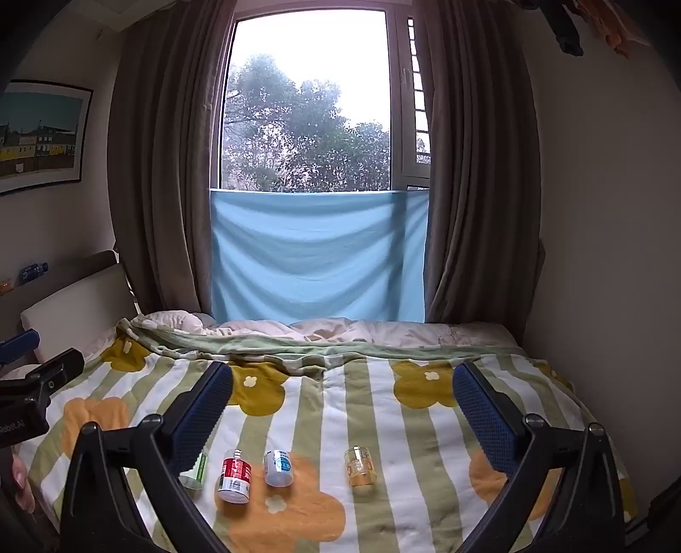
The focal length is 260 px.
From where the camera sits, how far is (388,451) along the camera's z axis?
1.680ft

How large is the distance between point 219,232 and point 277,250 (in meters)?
0.302

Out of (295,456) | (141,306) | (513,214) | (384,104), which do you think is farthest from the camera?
(141,306)

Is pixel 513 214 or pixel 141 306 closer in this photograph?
pixel 513 214

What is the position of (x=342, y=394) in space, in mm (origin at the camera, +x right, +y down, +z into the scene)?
(4, 287, 683)

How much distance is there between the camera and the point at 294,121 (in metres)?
1.012

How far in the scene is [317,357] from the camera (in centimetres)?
79.4

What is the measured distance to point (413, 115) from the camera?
915 millimetres

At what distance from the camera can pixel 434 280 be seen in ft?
3.439

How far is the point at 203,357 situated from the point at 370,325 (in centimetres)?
62.3

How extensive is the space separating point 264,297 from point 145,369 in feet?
2.191

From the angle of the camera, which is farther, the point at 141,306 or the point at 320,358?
the point at 141,306

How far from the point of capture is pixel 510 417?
68 mm

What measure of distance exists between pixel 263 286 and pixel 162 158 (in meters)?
0.802

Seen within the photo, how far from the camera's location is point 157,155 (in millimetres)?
859

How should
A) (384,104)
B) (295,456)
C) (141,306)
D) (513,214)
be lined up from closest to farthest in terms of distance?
(295,456) < (513,214) < (384,104) < (141,306)

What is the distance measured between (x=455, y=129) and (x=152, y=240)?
1.386 m

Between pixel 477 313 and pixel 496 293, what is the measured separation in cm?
12.9

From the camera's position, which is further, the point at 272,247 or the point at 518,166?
the point at 272,247

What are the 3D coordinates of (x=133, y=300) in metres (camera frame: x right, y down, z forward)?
(-1.076, 0.052, 1.051)

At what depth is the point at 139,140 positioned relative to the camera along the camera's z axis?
839 mm

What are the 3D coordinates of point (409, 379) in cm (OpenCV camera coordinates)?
(19.0, 24.8, 68.5)

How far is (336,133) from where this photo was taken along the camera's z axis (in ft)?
3.384
